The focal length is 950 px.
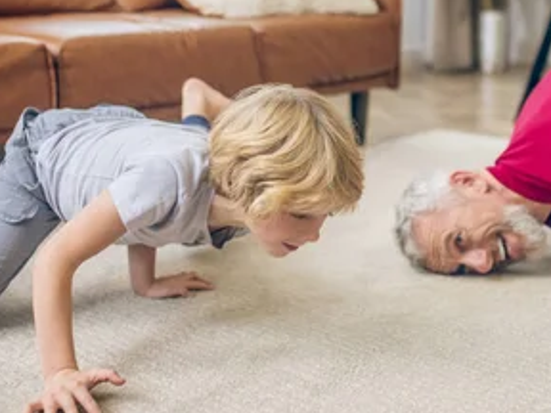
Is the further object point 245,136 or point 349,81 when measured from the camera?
point 349,81

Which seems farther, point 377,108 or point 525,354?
point 377,108

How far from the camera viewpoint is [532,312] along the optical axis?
5.56 ft

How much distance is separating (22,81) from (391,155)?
45.9 inches

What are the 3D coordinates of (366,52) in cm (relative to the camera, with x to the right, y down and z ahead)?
(30, -51, 312)

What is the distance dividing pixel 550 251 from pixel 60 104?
1.22 meters

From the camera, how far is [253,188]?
1366 millimetres

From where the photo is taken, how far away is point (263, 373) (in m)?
1.47

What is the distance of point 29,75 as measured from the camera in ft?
7.56

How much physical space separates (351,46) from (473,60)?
7.28ft

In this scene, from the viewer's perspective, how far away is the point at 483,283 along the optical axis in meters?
1.86

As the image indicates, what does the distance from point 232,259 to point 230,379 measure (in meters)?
0.60

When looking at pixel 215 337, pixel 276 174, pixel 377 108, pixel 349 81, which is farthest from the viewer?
pixel 377 108

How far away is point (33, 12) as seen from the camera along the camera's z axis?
296cm

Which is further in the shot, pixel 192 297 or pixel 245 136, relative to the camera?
pixel 192 297

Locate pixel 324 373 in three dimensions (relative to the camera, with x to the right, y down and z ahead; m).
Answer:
(0.08, 0.25, 1.46)

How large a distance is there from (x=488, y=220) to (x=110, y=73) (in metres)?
1.14

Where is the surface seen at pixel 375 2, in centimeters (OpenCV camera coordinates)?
(34, -70, 322)

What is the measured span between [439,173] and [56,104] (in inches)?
39.9

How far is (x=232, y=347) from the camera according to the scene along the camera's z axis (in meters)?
1.58

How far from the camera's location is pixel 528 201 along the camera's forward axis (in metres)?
1.80

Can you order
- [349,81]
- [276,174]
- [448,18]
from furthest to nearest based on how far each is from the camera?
[448,18] → [349,81] → [276,174]

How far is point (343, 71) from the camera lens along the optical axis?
10.0 feet
